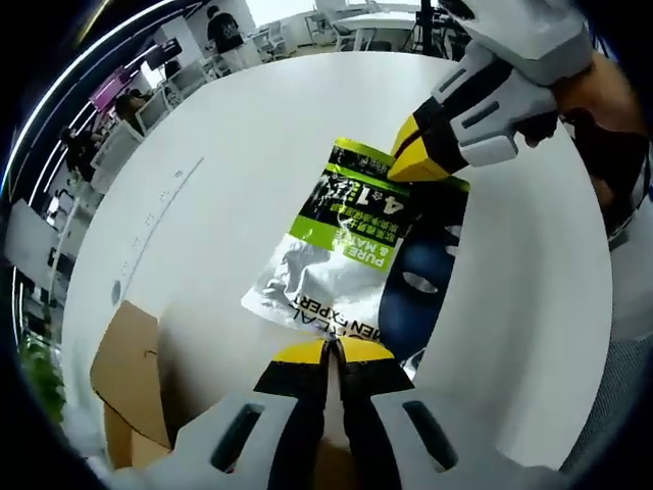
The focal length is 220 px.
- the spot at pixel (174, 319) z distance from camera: 15.2 centimeters
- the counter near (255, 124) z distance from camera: 26.4 centimeters
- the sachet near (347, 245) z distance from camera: 15.0 centimeters
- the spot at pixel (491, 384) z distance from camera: 8.8 centimeters
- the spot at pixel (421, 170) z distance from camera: 12.8 centimeters
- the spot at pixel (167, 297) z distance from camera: 16.4 centimeters
